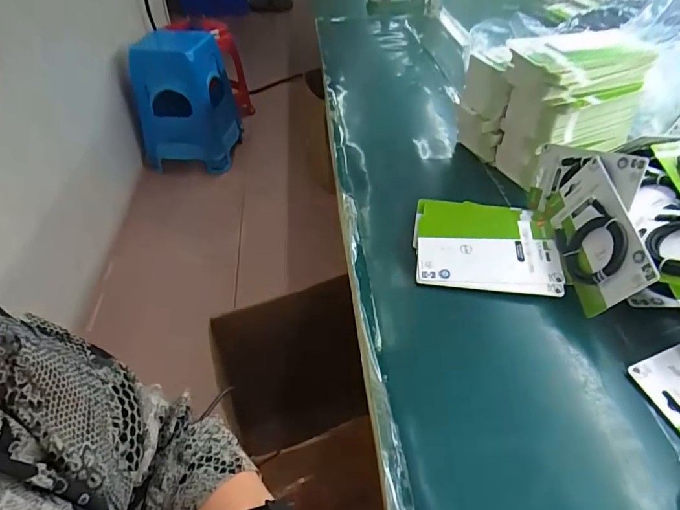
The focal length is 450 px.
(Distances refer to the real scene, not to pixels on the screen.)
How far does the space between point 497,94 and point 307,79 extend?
144.9cm

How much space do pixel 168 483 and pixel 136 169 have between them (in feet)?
6.796

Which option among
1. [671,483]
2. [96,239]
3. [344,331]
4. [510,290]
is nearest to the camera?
[671,483]

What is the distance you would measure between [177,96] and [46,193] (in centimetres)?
61.5

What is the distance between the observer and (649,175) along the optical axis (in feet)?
1.938

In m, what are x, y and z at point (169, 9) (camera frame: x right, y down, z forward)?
(-0.936, -1.348, 2.441)

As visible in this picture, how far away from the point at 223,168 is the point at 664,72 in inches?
66.59

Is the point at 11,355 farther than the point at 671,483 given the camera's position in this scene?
No

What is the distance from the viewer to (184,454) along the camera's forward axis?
0.983 ft

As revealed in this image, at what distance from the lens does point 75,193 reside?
1706 millimetres

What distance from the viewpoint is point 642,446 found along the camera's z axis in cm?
42.3

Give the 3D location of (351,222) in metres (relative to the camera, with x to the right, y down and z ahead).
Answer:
(0.017, -0.048, 0.672)

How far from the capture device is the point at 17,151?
159.5cm

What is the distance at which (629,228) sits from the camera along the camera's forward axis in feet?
1.635

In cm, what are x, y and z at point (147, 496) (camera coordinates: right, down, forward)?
(-12.4, 15.5, 28.7)

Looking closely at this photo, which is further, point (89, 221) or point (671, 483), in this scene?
point (89, 221)

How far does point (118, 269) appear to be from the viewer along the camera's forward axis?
2334 millimetres

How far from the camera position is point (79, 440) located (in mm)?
241

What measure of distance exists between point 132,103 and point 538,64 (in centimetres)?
183.7

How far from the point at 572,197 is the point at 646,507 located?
1.191 feet

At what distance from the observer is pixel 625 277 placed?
49.3 cm

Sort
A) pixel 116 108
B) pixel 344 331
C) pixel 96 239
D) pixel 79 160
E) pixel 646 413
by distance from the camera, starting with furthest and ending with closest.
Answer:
1. pixel 116 108
2. pixel 96 239
3. pixel 79 160
4. pixel 344 331
5. pixel 646 413

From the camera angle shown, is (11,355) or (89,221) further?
(89,221)
